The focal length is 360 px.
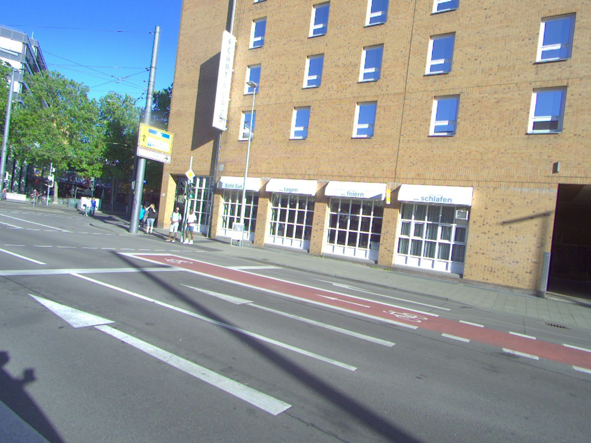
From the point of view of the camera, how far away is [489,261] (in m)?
14.8

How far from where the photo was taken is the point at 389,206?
1730 cm

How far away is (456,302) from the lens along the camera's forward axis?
36.3 feet

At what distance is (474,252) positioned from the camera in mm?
15129

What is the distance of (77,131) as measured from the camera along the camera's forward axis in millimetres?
57935

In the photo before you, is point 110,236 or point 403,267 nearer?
point 403,267

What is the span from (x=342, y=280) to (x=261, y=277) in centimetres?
353

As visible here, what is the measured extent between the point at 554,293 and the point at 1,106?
2461 inches

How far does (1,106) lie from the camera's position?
1932 inches

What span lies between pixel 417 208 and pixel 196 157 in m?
15.3

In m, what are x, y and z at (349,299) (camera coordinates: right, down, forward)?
(1.39, 1.92, 9.23)

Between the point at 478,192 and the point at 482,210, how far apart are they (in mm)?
767

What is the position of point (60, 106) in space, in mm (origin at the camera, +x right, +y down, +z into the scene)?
(-35109, -16555, 56130)

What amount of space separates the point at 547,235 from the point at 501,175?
2.87m

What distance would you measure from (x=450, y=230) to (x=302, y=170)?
8.26 meters

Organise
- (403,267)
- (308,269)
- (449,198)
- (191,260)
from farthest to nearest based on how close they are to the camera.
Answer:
1. (403,267)
2. (449,198)
3. (308,269)
4. (191,260)

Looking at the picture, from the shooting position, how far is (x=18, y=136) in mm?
55291

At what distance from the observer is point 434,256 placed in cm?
1635

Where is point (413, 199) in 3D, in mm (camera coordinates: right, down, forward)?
(5352, -954, 16307)

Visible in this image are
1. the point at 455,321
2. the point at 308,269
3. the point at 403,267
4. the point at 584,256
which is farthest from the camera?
the point at 584,256

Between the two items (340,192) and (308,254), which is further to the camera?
(308,254)

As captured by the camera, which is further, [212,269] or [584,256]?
[584,256]

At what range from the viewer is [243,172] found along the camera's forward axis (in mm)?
22465
